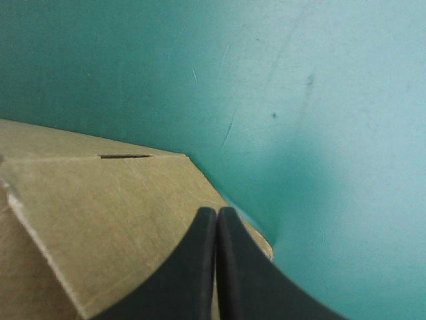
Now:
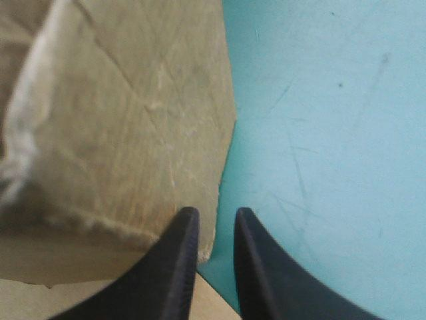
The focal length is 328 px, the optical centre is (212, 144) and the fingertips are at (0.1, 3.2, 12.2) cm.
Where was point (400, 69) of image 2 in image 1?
[324, 89]
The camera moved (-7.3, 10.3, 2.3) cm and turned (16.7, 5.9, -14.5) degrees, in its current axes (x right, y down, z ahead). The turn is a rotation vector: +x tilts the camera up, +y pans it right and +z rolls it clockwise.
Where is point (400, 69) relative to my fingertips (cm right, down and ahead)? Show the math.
Same point in image 1: (324, 89)
Lens distortion: small
Corrected for the turn = (324, 89) rotated by (-16.7, -5.9, 14.5) degrees = (286, 210)
Disparity in y = 210 - 69 = 141 px
Pixels from centre = 210 - 144 = 66 px
Depth = (focal length * move down - pixels from centre * move ahead) / disparity = (328 * 10.3 - 66 * 2.3) / 141 = (3378.4 - 151.8) / 141 = 3226.6 / 141 = 22.9 cm
Right of the camera = (x - centre x) * depth / focal length = (400 - 212) * 22.9 / 328 = 13.1 cm
Down from the camera = (y - centre y) * depth / focal length = (69 - 144) * 22.9 / 328 = -5.2 cm
Offset = (right, down, depth) - fingertips = (13.1, -5.2, 22.9) - (0.1, 3.2, 12.2) = (13.0, -8.4, 10.7) cm
Is that point where the fingertips would close? no
